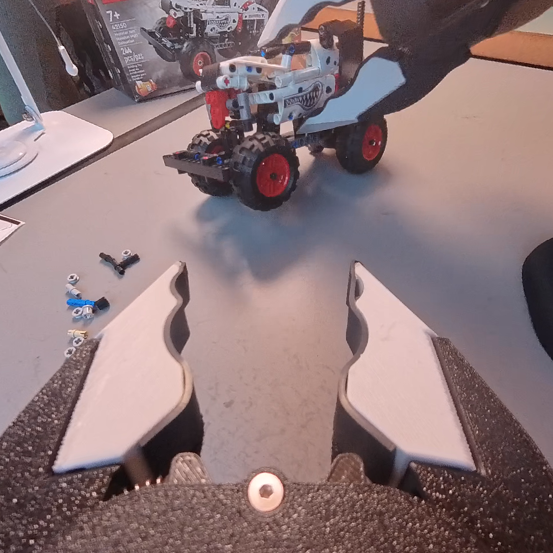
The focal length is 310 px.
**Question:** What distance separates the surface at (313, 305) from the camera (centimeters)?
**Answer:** around 22.0 cm

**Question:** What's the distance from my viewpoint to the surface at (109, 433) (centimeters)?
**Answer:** around 6.3 cm

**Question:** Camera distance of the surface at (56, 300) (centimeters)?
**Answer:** around 23.9 cm

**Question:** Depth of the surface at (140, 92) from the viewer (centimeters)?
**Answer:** around 45.5 cm

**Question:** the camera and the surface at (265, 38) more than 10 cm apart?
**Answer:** yes

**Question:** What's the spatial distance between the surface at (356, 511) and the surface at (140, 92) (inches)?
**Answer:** around 21.4 in

